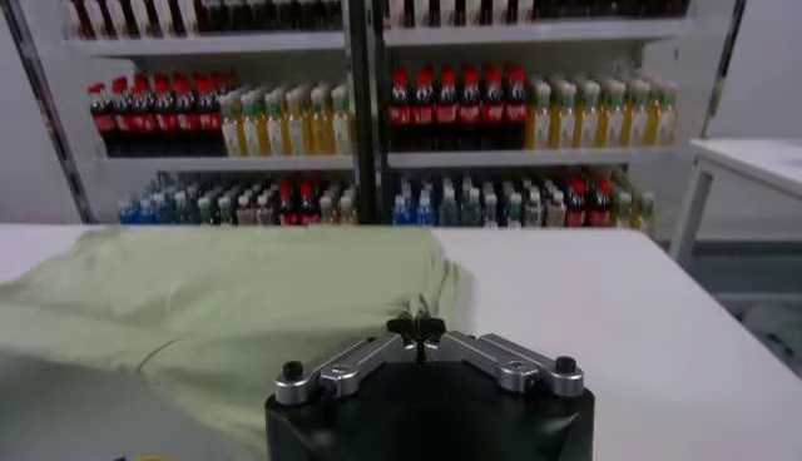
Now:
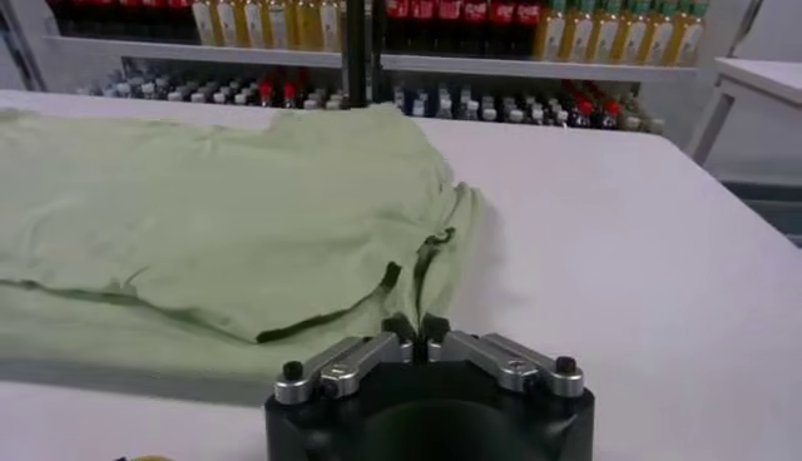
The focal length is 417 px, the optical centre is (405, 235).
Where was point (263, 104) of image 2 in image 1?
[283, 204]
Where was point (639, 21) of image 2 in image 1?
[617, 112]
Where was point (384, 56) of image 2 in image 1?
[390, 157]
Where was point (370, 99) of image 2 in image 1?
[379, 193]
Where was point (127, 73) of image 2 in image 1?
[161, 183]
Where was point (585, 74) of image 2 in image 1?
[575, 159]
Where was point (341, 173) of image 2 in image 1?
[364, 291]
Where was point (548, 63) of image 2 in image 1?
[539, 152]
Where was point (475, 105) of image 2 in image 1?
[477, 192]
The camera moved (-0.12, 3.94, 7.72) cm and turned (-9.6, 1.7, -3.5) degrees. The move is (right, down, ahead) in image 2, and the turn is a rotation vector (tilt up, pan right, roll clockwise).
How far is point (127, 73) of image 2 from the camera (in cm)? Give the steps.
Match in image 1: (161, 183)
Lens distortion: small
Without the rotation = (161, 183) rotated by (9.6, -1.7, 3.5) degrees = (140, 92)
Shift in y = 92 - 73 = 19 px
Pixels from centre = 92 - 235 = -143 px
Depth = (focal length * move down - pixels from centre * move ahead) / shift = (417 * 3.94 - (-143) * 7.72) / 19 = (1642.98 - (-1103.96)) / 19 = 2746.94 / 19 = 144.6 cm
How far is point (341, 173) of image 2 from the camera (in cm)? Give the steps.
Match in image 1: (364, 291)
Lens distortion: small
Without the rotation = (364, 291) rotated by (9.6, -1.7, 3.5) degrees = (351, 218)
Shift in y = 218 - 173 = 45 px
Pixels from centre = 218 - 235 = -17 px
Depth = (focal length * move down - pixels from centre * move ahead) / shift = (417 * 3.94 - (-17) * 7.72) / 45 = (1642.98 - (-131.24)) / 45 = 1774.22 / 45 = 39.4 cm
